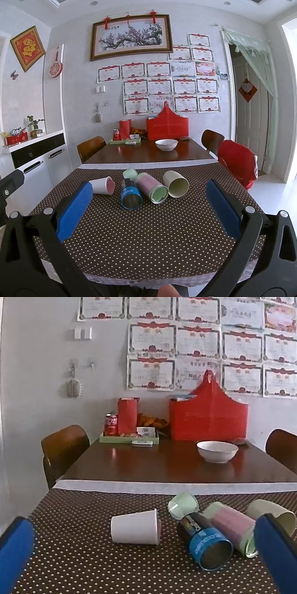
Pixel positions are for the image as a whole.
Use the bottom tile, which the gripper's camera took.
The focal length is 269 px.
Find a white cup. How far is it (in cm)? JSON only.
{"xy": [135, 527], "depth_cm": 48.7}
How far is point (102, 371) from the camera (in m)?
1.55
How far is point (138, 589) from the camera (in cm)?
38.5
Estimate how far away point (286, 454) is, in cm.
119.1
